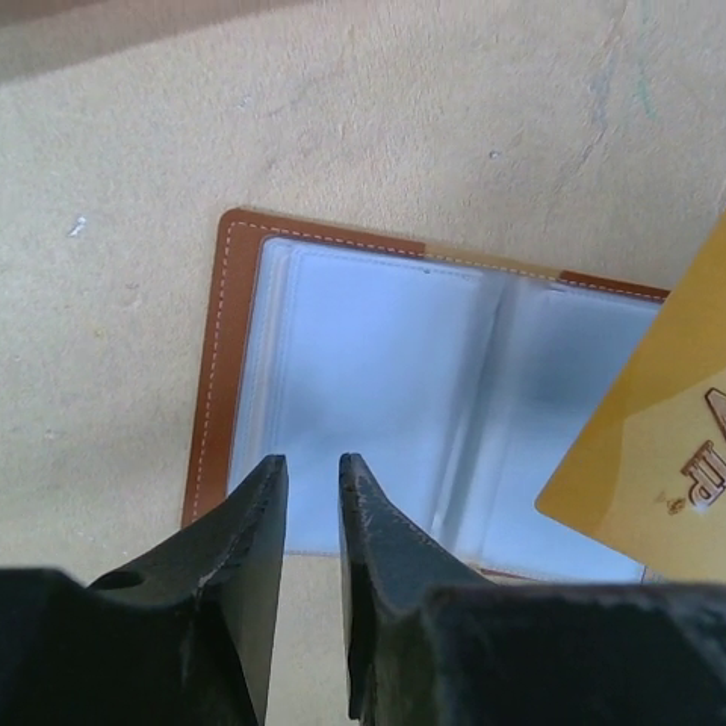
Measured from the fingertips, the gold card seen at (667, 480) is 8.3 centimeters away.
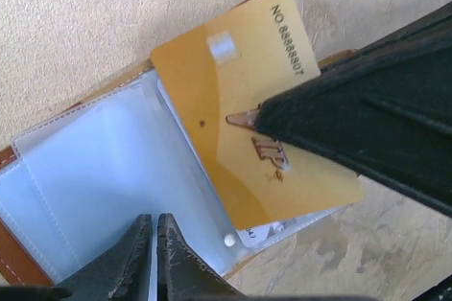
Measured from the fingertips, the gold VIP card seen at (251, 53) is 7.5 centimeters away.
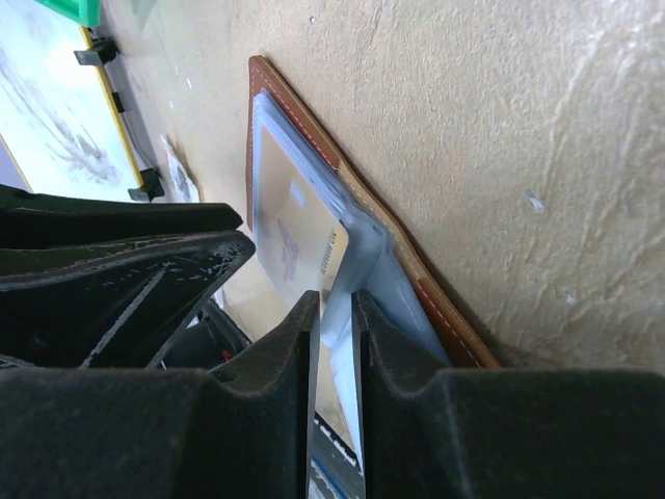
Measured from the fingertips, the gold card seen at (301, 238) is 2.5 centimeters away.
